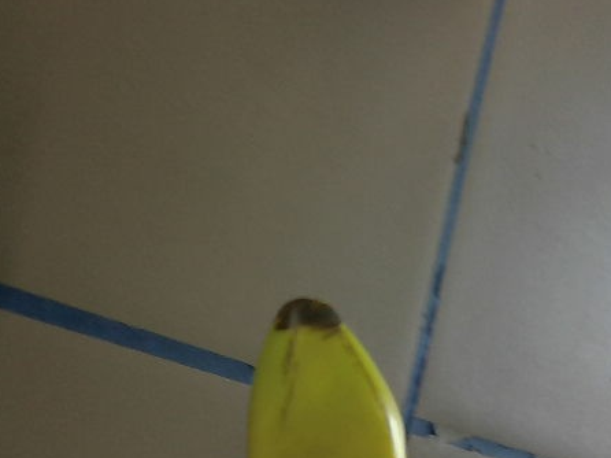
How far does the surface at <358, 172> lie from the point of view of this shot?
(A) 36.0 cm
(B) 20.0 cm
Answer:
A
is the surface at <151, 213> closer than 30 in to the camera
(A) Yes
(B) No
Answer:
A
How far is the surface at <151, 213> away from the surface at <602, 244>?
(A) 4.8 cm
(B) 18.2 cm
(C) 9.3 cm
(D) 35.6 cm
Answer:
D
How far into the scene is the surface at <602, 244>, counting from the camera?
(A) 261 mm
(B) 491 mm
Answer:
B
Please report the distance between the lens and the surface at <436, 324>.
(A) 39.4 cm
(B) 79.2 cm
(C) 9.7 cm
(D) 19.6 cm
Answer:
A
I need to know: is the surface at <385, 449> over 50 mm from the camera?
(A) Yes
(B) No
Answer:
A
